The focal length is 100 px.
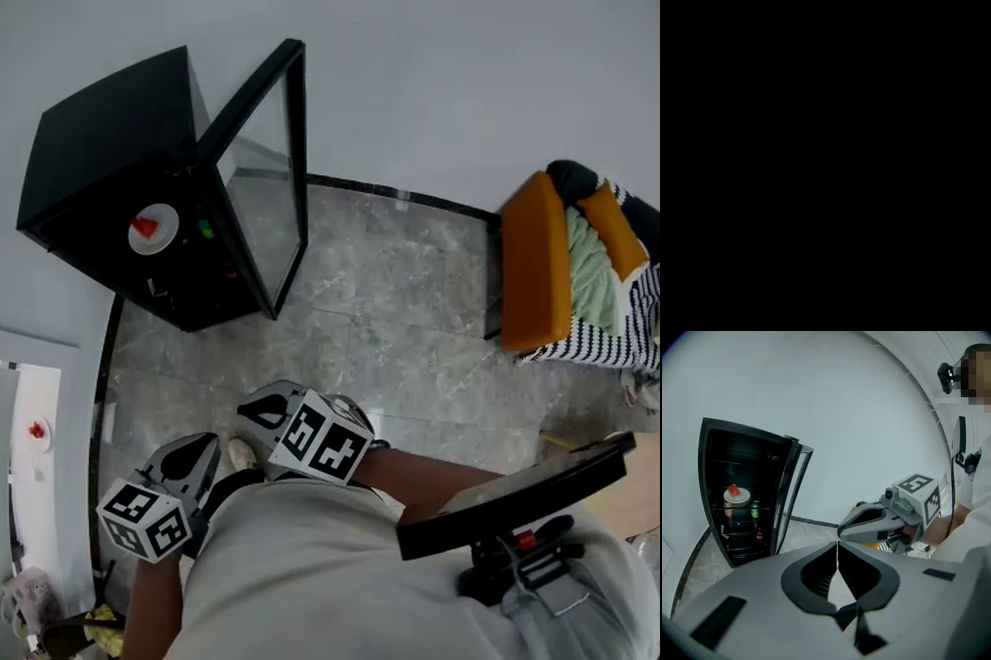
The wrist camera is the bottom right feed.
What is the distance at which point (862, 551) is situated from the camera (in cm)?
7.7

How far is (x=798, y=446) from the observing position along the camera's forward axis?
37.5 centimetres

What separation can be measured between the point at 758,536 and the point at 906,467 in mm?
2033

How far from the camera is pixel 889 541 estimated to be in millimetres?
154

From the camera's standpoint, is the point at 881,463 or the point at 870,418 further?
the point at 881,463

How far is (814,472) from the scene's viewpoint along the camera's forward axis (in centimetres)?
108.7

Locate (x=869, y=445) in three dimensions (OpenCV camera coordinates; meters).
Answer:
(0.502, -0.596, 1.001)

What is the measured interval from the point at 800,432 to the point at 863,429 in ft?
2.218

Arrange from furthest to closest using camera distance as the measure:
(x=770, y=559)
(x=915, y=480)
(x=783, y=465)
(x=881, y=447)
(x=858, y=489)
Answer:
(x=858, y=489), (x=881, y=447), (x=783, y=465), (x=915, y=480), (x=770, y=559)

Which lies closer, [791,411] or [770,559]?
[770,559]

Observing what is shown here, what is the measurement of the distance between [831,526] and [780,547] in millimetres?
890

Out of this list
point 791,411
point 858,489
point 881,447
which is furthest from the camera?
point 858,489

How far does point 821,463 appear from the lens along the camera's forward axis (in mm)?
1044

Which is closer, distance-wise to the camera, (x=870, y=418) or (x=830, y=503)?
(x=870, y=418)

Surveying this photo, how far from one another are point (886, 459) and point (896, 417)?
590 millimetres

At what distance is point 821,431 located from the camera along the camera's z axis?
2.857 feet

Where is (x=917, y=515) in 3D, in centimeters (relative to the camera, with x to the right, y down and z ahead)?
(14.1, 3.2, 11.1)

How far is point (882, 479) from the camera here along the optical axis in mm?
1272

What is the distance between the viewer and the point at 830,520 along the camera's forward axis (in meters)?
1.521

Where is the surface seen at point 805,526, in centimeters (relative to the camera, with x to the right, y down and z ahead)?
(-31.3, 46.0, 140.1)

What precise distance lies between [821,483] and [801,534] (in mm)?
727

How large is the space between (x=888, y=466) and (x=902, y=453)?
32.3 centimetres

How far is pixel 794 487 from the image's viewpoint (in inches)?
31.62
